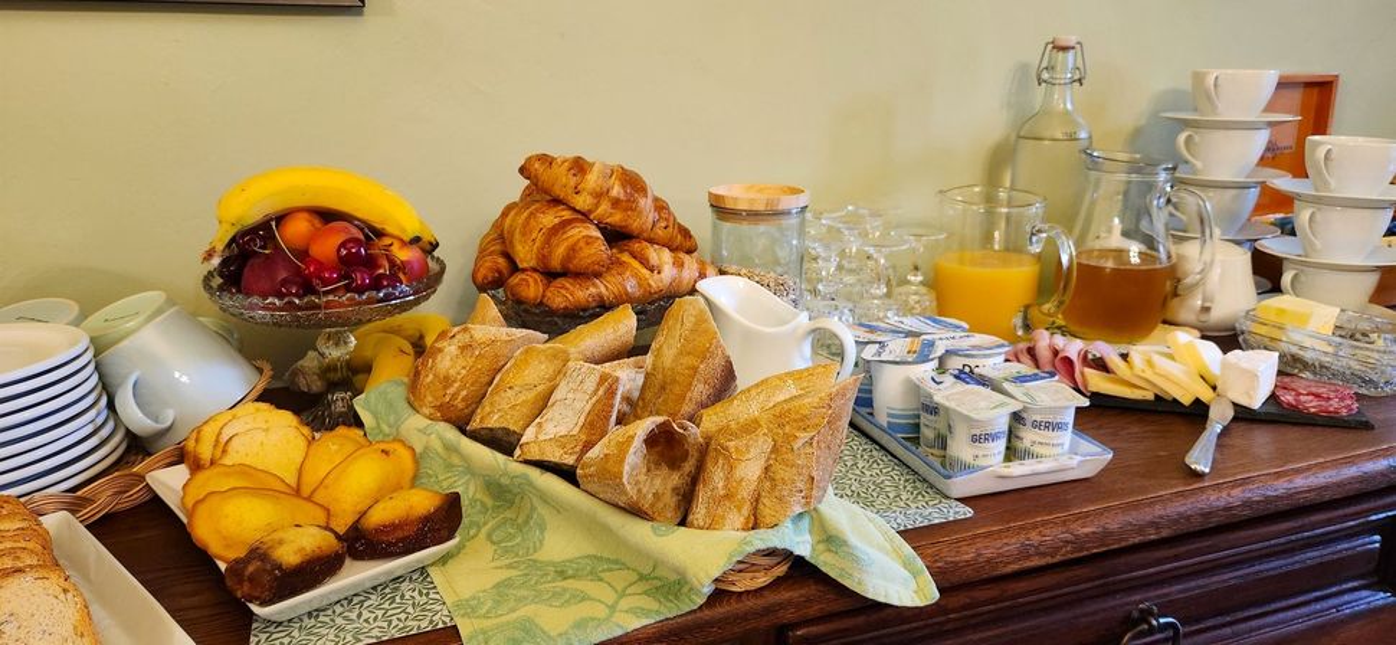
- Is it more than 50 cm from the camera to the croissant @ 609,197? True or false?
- true
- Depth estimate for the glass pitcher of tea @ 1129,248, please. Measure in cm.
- around 129.1 cm
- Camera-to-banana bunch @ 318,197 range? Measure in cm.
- around 104.8 cm
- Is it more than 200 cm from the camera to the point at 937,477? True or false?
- false
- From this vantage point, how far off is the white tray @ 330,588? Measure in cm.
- around 79.2 cm
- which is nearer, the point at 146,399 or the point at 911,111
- the point at 146,399
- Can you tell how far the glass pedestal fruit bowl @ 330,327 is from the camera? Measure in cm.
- around 103.6 cm
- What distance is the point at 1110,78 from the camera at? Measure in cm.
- around 158.1 cm
